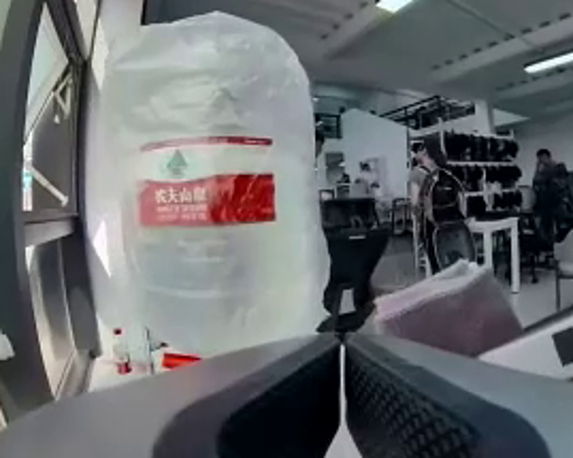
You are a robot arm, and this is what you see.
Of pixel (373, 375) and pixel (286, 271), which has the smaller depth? pixel (373, 375)
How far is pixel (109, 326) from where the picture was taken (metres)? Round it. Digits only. 1.6
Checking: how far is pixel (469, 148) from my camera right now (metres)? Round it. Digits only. 3.6
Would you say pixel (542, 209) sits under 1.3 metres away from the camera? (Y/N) N
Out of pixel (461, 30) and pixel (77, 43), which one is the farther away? pixel (461, 30)
